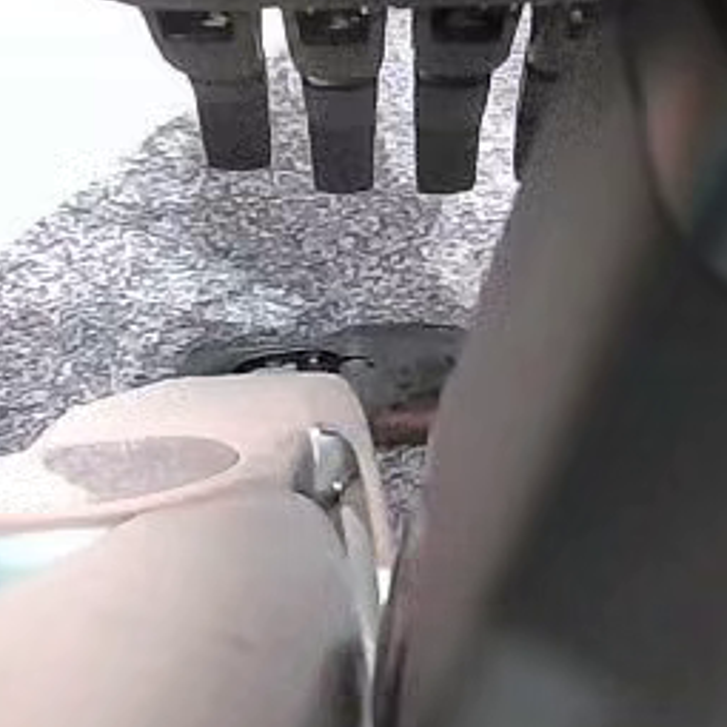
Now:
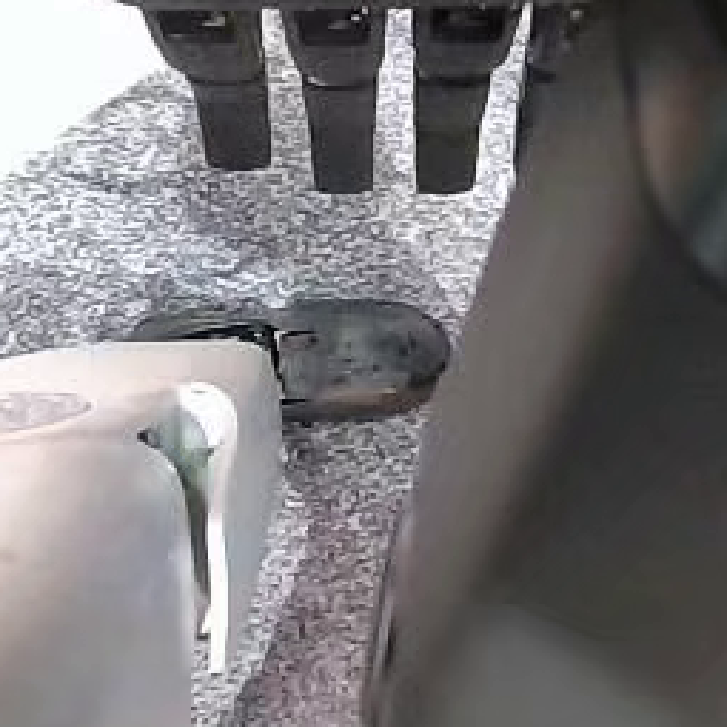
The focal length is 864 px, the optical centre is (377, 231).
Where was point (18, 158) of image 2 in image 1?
[69, 189]
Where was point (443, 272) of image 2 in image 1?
hidden
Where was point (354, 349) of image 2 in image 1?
[411, 373]
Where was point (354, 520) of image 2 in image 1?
hidden
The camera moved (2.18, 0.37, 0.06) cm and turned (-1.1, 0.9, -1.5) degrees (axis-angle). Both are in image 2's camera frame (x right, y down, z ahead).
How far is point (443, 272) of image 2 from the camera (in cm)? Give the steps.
Same point in image 1: hidden, so can't triangulate
Depth ~ 52.3 cm
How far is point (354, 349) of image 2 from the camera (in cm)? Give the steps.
Same point in image 1: (411, 373)
Lens distortion: small
Without the rotation = (411, 373) rotated by (1.1, -0.9, 1.5) degrees = (394, 357)
Parallax in x = 394 - 354 = 40 px
Pixels from centre = 394 - 377 = 17 px
Depth = (focal length * move right - pixels from centre * move ahead) / parallax = (864 * 2.18 - 17 * 0.06) / 40 = (1883.52 - 1.02) / 40 = 1882.5 / 40 = 47.1 cm
